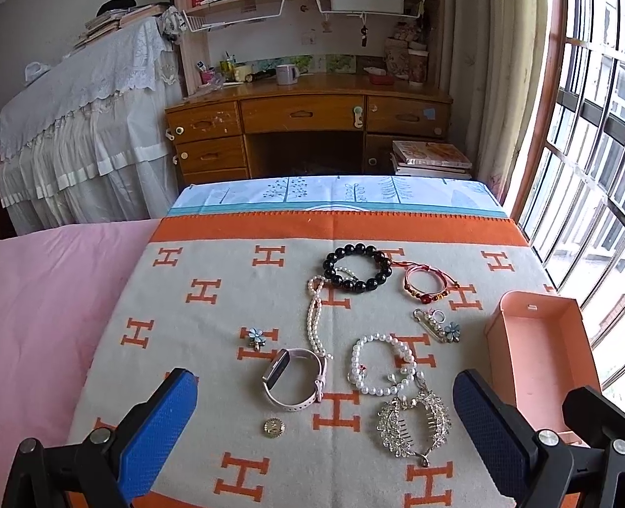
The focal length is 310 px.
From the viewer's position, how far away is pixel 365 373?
293 mm

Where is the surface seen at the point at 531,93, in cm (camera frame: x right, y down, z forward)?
(53.2, -42.0, 53.2)

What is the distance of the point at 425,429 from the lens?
24.2 cm

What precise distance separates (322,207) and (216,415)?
37.7cm

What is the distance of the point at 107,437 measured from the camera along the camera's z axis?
0.06 metres

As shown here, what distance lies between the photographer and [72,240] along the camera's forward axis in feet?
2.52

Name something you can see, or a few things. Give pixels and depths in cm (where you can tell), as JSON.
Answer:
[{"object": "red cord bracelet", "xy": [425, 282]}, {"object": "long pearl strand", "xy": [315, 319]}, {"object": "white pearl bracelet", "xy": [383, 363]}, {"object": "silver leaf-shaped hair comb", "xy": [413, 423], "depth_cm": 24.9}, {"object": "charm pin", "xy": [438, 321], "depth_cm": 33.4}, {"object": "pink watch", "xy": [294, 378], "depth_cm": 29.6}]

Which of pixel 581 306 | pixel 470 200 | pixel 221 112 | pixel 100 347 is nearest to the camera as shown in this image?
pixel 100 347

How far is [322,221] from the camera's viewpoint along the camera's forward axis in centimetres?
49.4

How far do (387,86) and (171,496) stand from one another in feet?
4.51

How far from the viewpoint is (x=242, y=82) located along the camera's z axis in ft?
4.37

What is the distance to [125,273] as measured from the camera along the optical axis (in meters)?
0.63

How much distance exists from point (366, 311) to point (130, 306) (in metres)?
0.33

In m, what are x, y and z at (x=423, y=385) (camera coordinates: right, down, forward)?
(0.115, 0.133, 0.278)

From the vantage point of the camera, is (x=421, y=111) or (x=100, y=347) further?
(x=421, y=111)

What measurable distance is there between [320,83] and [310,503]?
137.7cm

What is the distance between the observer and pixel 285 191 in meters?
0.58

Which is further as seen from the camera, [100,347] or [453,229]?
[453,229]
